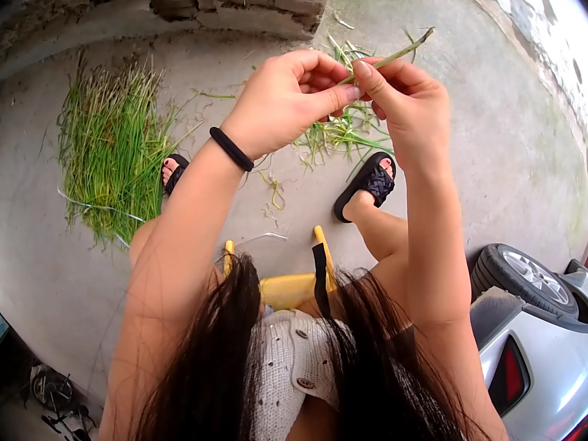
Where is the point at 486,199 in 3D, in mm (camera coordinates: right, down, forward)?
(856, -90, 793)

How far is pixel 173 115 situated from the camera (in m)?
0.594

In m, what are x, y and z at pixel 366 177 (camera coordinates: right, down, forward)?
(0.208, -0.125, 0.655)

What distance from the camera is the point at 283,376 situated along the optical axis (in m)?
0.195

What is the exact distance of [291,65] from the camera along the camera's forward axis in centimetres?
15.5

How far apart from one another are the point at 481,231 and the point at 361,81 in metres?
1.082

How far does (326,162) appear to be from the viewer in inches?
27.30

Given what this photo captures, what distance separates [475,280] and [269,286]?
881 mm

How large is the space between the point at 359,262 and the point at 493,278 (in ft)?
1.846

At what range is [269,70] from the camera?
0.154 metres

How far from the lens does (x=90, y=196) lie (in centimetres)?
60.8

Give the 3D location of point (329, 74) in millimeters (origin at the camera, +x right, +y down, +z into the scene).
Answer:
(32, -129, 180)

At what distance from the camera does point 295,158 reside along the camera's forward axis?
67.4 centimetres

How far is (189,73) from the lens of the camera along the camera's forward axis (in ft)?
1.797

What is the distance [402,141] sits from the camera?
17.2cm

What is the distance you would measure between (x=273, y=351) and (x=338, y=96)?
25.3cm
